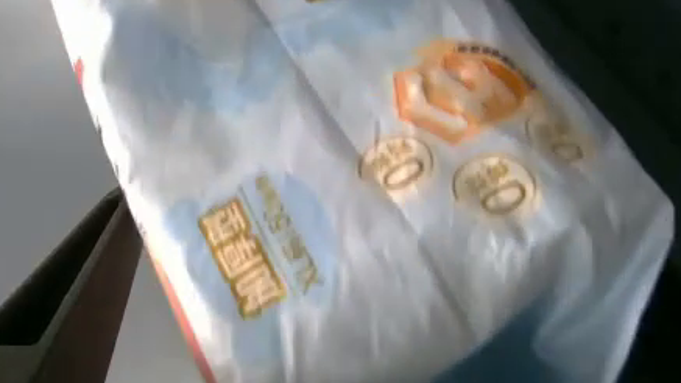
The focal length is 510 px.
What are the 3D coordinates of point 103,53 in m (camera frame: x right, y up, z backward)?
(-0.040, 0.023, -0.087)

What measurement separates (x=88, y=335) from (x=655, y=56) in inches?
7.17

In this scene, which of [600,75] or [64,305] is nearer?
[64,305]

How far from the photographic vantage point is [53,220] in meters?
0.192

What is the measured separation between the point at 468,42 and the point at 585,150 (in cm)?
2.6

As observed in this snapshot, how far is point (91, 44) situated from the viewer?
0.088m

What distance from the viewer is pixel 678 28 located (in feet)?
0.543

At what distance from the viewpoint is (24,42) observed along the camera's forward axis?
8.99 inches

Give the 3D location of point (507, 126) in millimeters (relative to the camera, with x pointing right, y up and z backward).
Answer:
(25, 10, -81)

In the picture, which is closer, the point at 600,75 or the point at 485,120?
the point at 485,120

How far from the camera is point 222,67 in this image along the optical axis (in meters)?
0.090

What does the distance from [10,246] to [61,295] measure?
12.9 cm

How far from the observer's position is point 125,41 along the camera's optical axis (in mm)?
87

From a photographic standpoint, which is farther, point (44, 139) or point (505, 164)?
point (44, 139)

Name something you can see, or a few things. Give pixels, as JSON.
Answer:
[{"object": "pack", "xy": [351, 201]}]

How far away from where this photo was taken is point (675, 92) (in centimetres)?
17.3

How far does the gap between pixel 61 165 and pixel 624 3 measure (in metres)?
0.211

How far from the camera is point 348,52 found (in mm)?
90
